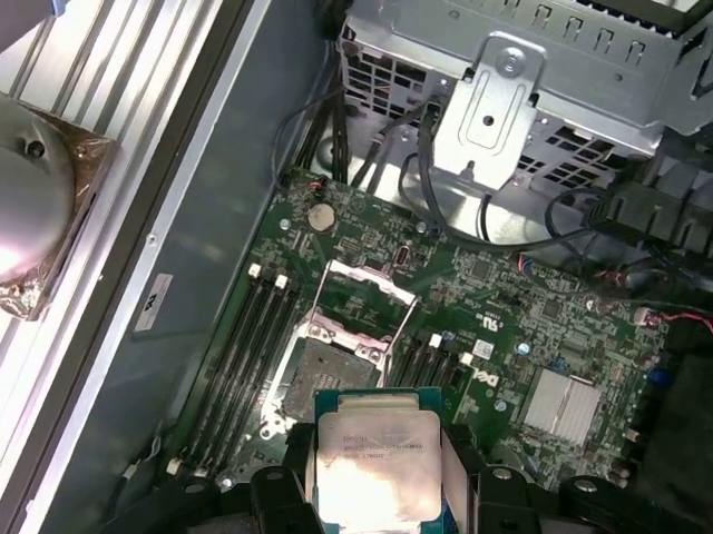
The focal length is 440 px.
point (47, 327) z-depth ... 35.1 cm
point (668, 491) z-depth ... 26.0 cm
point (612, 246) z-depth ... 32.9 cm
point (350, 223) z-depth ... 32.8 cm
